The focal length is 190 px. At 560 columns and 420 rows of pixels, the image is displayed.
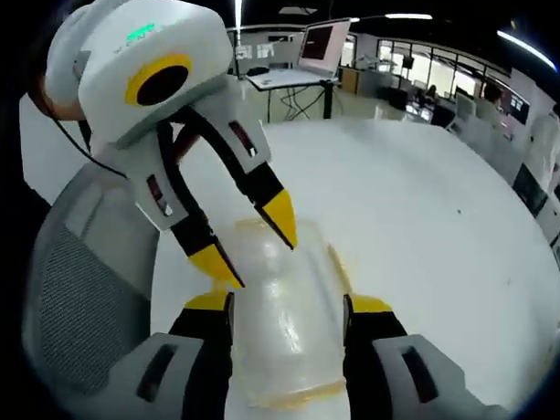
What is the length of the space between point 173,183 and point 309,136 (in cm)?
47.7

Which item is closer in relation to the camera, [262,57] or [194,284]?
[194,284]

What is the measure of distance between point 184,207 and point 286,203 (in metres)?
0.07

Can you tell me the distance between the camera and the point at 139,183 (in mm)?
93

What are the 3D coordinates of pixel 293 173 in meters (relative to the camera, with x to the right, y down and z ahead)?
(0.028, -0.075, 0.387)

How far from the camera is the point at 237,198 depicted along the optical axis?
0.34 meters

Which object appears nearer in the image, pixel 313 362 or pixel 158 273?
pixel 313 362

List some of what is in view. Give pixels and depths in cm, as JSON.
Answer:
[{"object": "table", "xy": [423, 216], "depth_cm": 28.7}, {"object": "container", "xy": [281, 321], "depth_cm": 19.3}]

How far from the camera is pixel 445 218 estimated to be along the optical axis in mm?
279

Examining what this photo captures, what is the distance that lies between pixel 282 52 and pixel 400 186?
5.35 meters

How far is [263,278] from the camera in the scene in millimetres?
233

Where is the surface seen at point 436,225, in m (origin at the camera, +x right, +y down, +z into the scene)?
(0.288, 0.028, 0.272)

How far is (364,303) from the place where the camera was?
0.09 m

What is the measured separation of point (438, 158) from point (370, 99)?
408.6cm

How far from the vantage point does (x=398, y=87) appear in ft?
10.35

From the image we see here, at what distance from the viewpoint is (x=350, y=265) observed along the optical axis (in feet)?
0.78

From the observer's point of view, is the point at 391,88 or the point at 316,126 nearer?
the point at 316,126

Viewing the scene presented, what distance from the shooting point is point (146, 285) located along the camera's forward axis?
0.775ft
